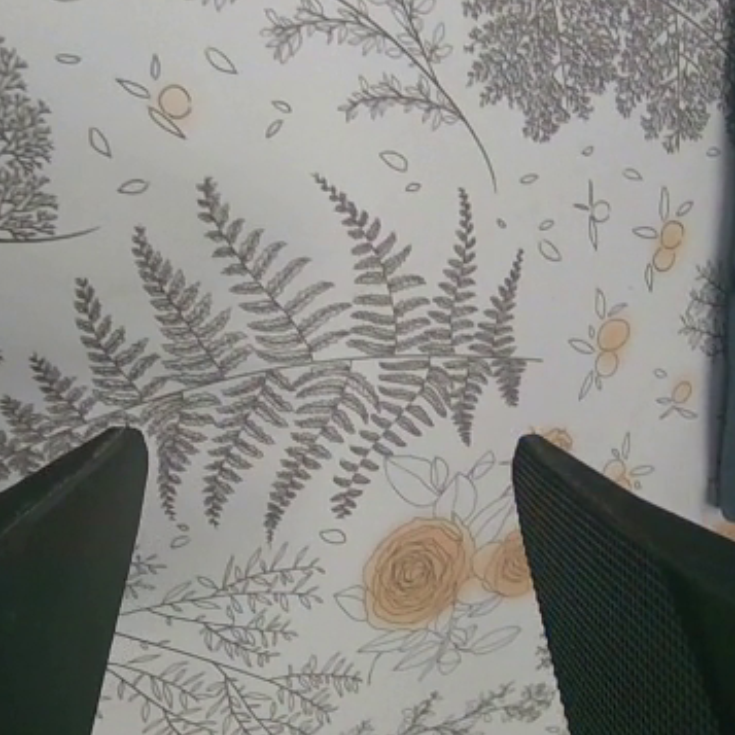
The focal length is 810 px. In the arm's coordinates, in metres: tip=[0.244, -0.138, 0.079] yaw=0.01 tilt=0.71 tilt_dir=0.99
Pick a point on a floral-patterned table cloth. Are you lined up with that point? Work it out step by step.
Floral-patterned table cloth: at (303, 161)
Going straight down, the gripper lands at: (215, 353)
Error right in the image: about 0.023 m
Error up in the image: about 0.047 m
Image right, in the arm's axes = (cos(yaw), sin(yaw)) = (cos(0.01), sin(0.01)) = (1.000, 0.010)
Image up, in the arm's axes = (-sin(yaw), cos(yaw)) = (-0.010, 1.000)
Move = error right * image right + error up * image up = 0.023 * (1.000, 0.010) + 0.047 * (-0.010, 1.000) = (0.023, 0.047) m
New position = tip + move = (0.244, -0.138) + (0.023, 0.047) = (0.267, -0.091) m
Length of the move = sqrt(0.023^2 + 0.047^2) = 0.052 m
Lined up (within 0.02 m)? 0.052 >= 0.02, so no
